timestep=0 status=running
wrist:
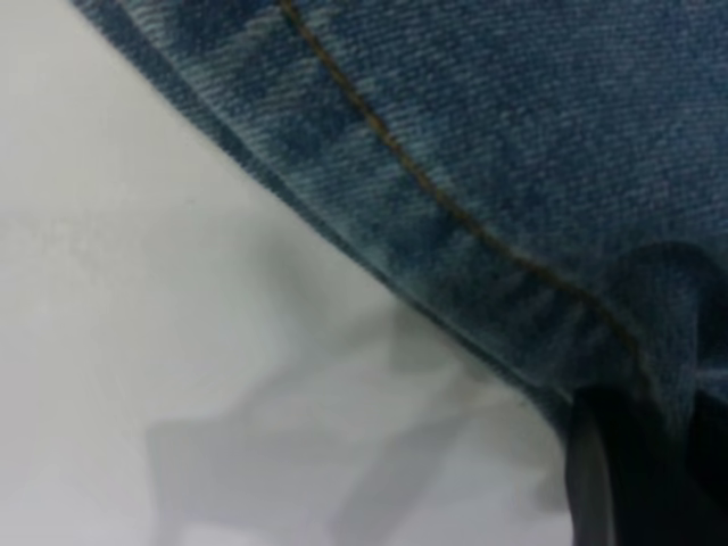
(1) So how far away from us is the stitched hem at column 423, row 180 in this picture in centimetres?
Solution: 11.7
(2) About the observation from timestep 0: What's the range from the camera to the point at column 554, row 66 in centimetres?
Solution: 11.2
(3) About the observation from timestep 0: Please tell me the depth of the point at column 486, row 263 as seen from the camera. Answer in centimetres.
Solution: 12.1
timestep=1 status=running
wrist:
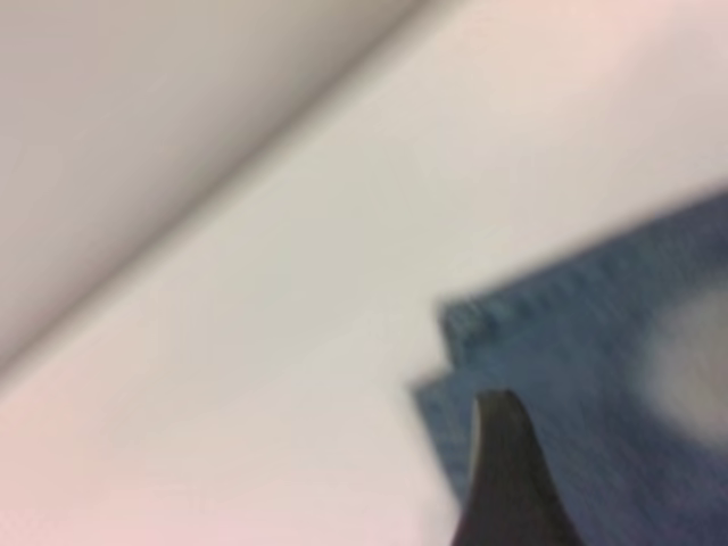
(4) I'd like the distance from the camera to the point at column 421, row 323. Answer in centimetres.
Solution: 42.6
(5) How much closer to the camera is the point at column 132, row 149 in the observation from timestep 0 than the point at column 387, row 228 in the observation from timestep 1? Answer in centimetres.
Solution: 33.7
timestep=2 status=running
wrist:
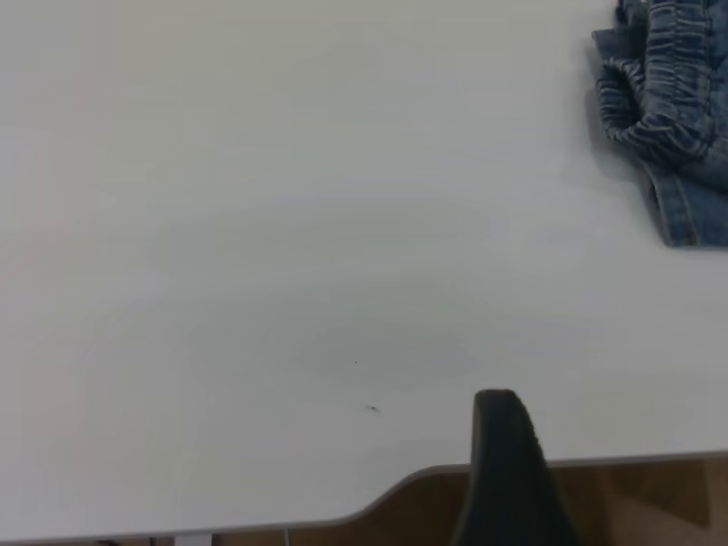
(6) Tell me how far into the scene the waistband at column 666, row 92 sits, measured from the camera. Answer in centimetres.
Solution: 48.0
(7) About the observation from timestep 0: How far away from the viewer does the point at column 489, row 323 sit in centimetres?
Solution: 12.5
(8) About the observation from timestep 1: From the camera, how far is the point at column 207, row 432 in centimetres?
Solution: 47.7
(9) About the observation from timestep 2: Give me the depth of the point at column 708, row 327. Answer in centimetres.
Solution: 43.4
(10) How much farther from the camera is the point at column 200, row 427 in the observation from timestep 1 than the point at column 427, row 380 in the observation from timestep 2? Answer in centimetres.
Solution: 7.0
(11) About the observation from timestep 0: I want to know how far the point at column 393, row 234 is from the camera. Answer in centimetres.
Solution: 12.1
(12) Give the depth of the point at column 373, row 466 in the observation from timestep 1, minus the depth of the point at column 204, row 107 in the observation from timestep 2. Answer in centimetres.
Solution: -8.8
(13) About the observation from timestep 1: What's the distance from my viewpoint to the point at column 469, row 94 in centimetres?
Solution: 45.8
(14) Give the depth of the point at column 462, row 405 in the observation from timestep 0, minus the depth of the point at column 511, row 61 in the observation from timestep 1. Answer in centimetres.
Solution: -31.4
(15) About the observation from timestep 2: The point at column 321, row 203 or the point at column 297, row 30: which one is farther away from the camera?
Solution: point at column 297, row 30
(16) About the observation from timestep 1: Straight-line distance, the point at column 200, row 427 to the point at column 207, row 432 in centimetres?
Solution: 0.7
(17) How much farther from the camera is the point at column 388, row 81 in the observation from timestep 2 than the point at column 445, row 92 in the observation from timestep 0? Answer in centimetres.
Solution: 41.2
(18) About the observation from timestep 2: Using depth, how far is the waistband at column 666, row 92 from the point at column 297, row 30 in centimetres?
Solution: 27.7
